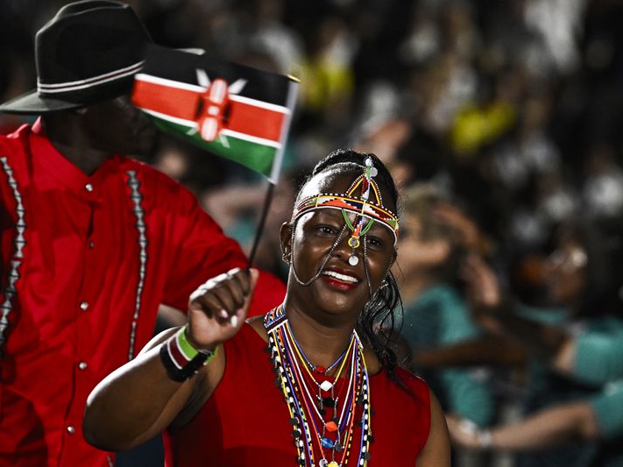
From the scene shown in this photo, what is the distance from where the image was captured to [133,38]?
6545 mm

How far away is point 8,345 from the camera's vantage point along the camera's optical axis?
614 cm

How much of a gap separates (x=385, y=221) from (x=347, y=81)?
16.2m

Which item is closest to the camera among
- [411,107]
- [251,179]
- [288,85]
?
[288,85]

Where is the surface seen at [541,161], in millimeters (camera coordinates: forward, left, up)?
(24256, -2315, 725)

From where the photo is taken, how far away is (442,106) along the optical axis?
23057mm

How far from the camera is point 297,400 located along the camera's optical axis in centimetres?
525

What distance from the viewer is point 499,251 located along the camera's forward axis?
16979 mm

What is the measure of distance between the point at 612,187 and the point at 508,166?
1.06m

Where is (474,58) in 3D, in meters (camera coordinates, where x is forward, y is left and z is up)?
(24.99, -1.69, 1.82)

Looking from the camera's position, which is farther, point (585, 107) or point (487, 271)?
point (585, 107)

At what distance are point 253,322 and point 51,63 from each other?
55.3 inches

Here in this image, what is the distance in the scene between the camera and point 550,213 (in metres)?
22.8

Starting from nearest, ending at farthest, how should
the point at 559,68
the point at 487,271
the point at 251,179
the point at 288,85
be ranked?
1. the point at 288,85
2. the point at 487,271
3. the point at 251,179
4. the point at 559,68

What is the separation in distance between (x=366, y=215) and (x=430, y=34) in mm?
19360

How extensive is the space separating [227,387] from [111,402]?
0.51 meters

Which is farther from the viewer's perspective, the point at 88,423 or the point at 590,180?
the point at 590,180

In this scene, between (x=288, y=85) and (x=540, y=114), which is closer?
(x=288, y=85)

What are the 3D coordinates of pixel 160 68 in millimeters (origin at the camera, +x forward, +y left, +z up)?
(6193, 388, 424)

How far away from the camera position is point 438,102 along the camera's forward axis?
22.9 m

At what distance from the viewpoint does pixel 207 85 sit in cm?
605

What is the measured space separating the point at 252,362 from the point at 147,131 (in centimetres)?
139

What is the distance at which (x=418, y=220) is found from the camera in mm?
10584
